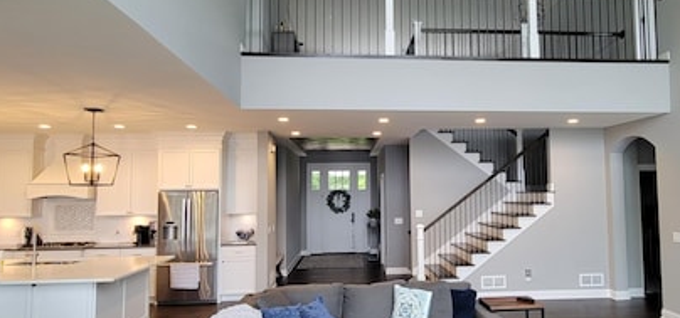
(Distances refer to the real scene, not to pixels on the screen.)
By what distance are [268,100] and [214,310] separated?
3.30 m

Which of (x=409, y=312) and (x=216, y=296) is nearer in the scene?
(x=409, y=312)

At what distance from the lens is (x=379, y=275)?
9.61 meters

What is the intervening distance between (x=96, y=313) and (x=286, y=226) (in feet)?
18.5

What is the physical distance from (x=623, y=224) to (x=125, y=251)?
7448mm

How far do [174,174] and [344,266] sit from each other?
441cm

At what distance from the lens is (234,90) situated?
5.48 m

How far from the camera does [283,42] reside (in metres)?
6.72

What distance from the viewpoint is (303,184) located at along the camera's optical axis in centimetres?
1327

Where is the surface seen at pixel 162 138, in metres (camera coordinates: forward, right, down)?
(7.91, -2.61, -0.30)

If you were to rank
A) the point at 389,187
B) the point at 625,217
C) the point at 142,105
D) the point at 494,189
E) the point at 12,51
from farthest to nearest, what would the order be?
the point at 389,187 → the point at 494,189 → the point at 625,217 → the point at 142,105 → the point at 12,51

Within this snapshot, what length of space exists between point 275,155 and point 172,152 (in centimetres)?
182

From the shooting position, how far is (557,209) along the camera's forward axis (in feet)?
23.4

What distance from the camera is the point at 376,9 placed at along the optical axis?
9896 mm

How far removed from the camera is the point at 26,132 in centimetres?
785

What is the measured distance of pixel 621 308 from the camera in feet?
20.4

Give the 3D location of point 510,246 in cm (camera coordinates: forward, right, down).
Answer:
(718, 258, 132)

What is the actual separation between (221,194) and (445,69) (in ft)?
13.2

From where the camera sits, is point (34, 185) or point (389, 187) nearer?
point (34, 185)

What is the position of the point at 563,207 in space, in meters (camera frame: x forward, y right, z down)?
(7.14, 3.39, 0.74)

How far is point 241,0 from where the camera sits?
5.84 metres

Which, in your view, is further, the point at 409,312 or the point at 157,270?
the point at 157,270

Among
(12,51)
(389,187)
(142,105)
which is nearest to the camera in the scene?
(12,51)
